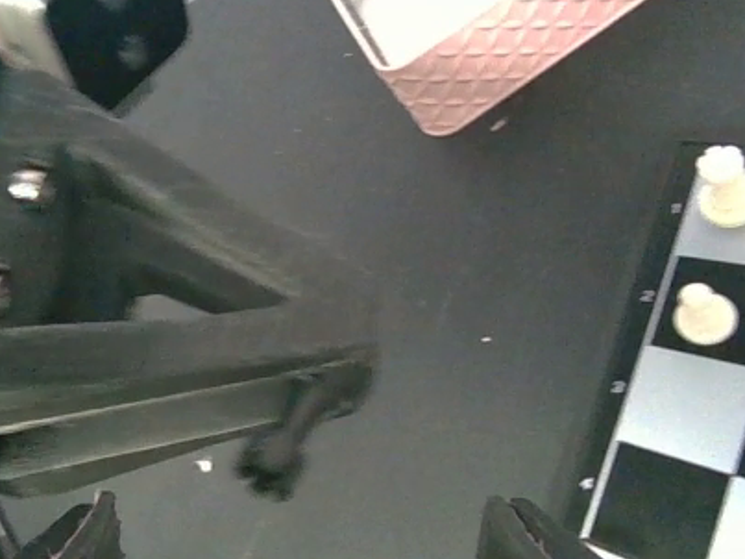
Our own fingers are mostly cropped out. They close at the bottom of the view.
What's the remaining forward stroke to the board at (727, 480) (mm)? Answer in a sentence. Measured along the approach axis, the fingertips are short of the board at (727, 480) by 87 mm.
How far left or right should I steer the arm to line up with the board at (727, 480) (mm)? Answer in a sentence. The lateral shift required before the jaws line up with the board at (727, 480) is 121 mm right.
